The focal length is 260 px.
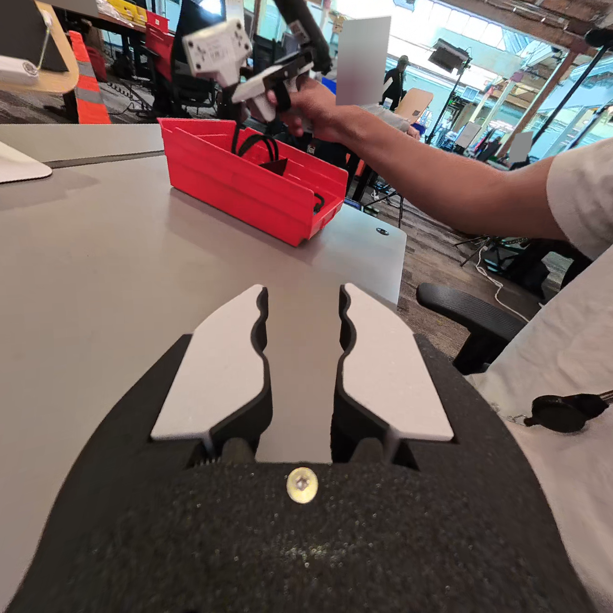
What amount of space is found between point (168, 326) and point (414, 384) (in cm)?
25.2

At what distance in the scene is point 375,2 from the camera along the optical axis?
499.8 centimetres

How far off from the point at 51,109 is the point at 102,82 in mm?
1823

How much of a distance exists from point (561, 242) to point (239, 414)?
3406 millimetres

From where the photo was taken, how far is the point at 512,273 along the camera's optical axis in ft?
8.521

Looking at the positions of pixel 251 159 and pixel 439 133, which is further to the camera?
pixel 439 133

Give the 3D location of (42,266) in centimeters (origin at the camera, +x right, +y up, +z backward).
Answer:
(-27.2, 4.2, -26.5)

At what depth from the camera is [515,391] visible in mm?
274

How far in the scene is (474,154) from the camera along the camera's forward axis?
4211 mm

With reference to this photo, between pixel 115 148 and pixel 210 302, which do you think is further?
pixel 115 148

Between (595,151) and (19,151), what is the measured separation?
2.585 feet

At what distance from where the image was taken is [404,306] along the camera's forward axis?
67.09 inches

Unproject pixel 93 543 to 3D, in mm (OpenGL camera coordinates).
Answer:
(-36, -40, -44)

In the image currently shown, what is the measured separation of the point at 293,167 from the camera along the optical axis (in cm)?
56.1

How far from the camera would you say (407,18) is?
4964 millimetres

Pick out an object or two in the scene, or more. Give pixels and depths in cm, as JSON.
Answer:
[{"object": "grey table", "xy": [99, 265], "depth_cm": 29.0}, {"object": "red bin", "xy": [238, 189], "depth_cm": 41.9}, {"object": "switch", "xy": [215, 49], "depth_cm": 36.6}]

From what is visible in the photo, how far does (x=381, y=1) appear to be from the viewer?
4.930 m

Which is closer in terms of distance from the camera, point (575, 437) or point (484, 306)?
point (575, 437)
